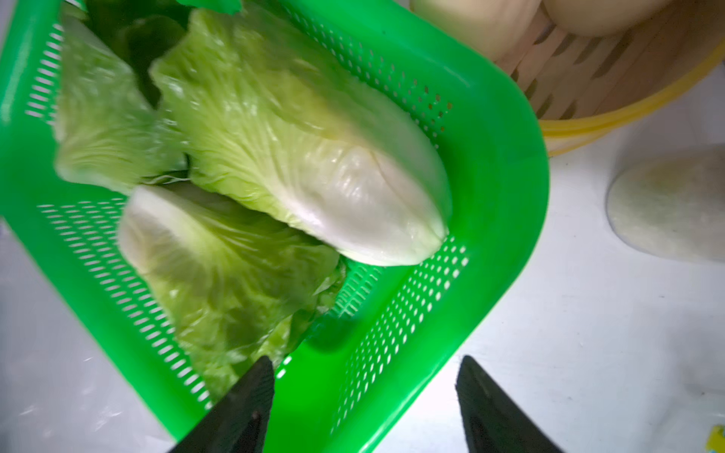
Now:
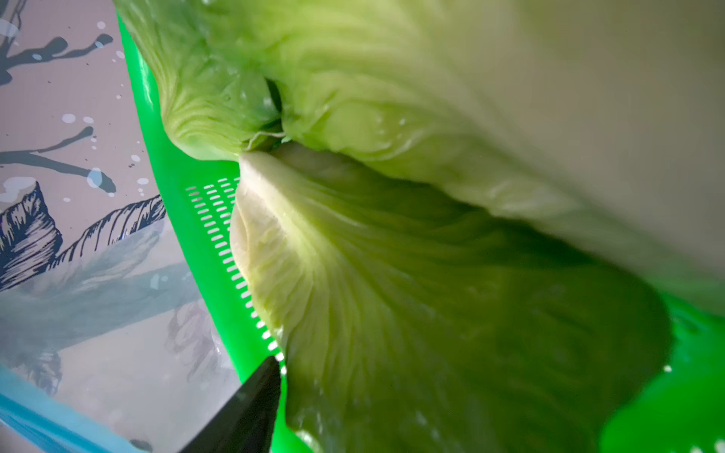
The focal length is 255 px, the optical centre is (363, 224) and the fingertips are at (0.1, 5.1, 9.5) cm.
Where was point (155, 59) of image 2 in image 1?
[89, 119]
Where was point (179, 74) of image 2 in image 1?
[108, 131]
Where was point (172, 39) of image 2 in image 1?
[121, 118]
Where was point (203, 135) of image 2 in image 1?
[100, 167]
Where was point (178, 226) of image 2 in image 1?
[25, 236]
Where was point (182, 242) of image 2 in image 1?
[30, 249]
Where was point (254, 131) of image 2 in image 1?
[160, 173]
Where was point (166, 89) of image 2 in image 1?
[84, 133]
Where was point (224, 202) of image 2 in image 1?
[88, 219]
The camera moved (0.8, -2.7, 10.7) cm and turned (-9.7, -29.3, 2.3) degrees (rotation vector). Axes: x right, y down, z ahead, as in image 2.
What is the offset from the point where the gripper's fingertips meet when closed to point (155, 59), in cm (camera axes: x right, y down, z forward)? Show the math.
Match in image 1: (89, 119)
Lens distortion: small
Corrected for the turn = (89, 119) rotated by (9.7, 29.3, -2.3) degrees = (269, 112)
Disparity in x = 269 − 155 = 114 px
Pixels from centre = 269 − 363 = -94 px
Depth = (focal length × move right − pixels from centre × move ahead) / disparity = (255 × 0.8 − (-94) × 10.7) / 114 = (204 − (-1005.8)) / 114 = 1209.8 / 114 = 10.6 cm
Right of the camera ≈ -8.7 cm
Down from the camera ≈ -6.4 cm
From the fingertips = (right, down, depth) − fingertips = (-8.7, -6.4, 10.6) − (0.1, 5.1, 9.5) = (-8.8, -11.5, 1.1) cm
Would closing now pinch that exact spot? no
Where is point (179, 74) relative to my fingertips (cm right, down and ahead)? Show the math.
Match in image 1: (108, 131)
Lens distortion: small
Corrected for the turn = (108, 131) rotated by (9.7, 29.3, -2.3) degrees = (281, 119)
Disparity in x = 281 − 179 = 102 px
Pixels from centre = 281 − 363 = -82 px
Depth = (focal length × move right − pixels from centre × move ahead) / disparity = (255 × 0.8 − (-82) × 10.7) / 102 = (204 − (-877.4)) / 102 = 1081.4 / 102 = 10.6 cm
Right of the camera ≈ -7.7 cm
Down from the camera ≈ -5.8 cm
From the fingertips = (right, down, depth) − fingertips = (-7.7, -5.8, 10.6) − (0.1, 5.1, 9.5) = (-7.8, -10.9, 1.1) cm
Would closing now pinch that exact spot? no
